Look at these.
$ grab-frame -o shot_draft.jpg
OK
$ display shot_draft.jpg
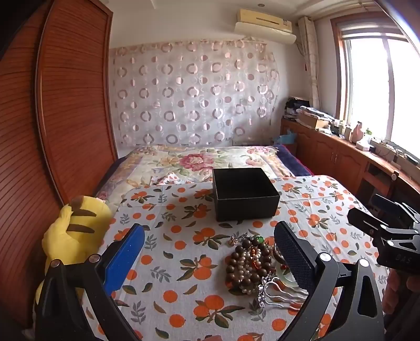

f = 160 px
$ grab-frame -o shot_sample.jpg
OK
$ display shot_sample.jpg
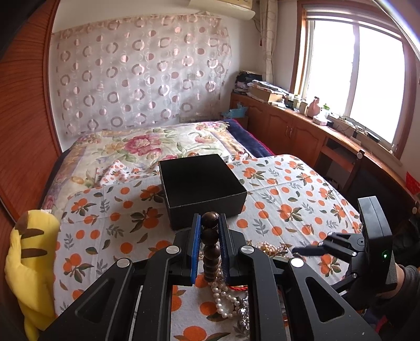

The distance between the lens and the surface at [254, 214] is 11.5 inches.
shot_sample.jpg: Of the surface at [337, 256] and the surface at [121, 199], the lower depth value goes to the surface at [337, 256].
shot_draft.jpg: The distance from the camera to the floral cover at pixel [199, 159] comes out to 50.0 inches.
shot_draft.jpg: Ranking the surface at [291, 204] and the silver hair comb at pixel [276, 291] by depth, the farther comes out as the surface at [291, 204].
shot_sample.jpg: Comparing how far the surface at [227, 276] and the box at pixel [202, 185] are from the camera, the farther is the box at pixel [202, 185].
